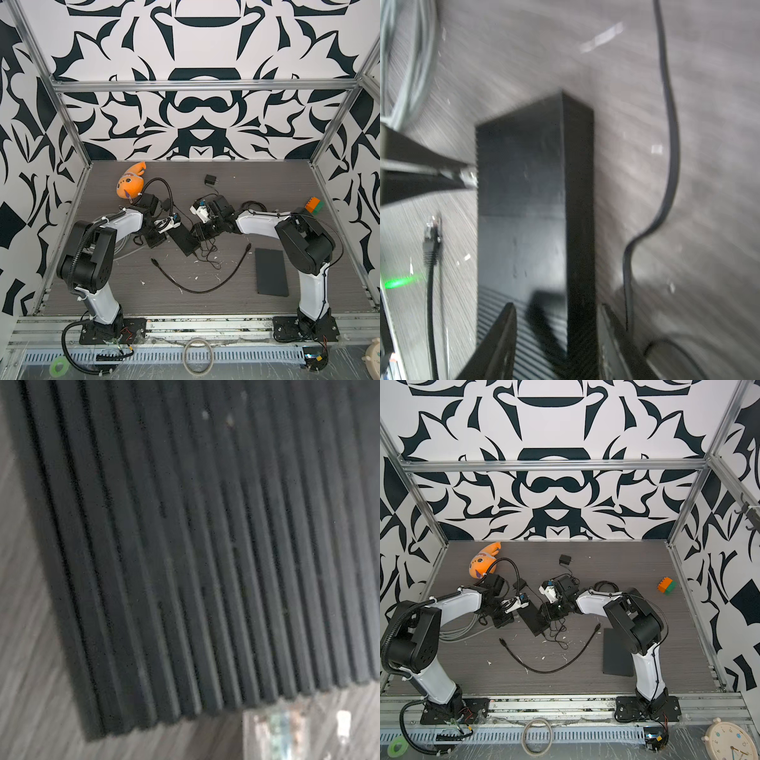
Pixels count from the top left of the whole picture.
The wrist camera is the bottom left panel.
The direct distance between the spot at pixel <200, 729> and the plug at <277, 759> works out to 25 millimeters.
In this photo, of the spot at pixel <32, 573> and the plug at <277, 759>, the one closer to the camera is the plug at <277, 759>.
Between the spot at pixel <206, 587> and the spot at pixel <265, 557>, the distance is 10 millimeters.
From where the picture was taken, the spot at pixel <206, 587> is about 64 millimeters away.
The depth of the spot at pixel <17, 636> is 100 millimeters.
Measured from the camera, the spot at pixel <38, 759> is 102 millimeters away.
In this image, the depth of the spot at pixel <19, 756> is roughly 103 millimeters.
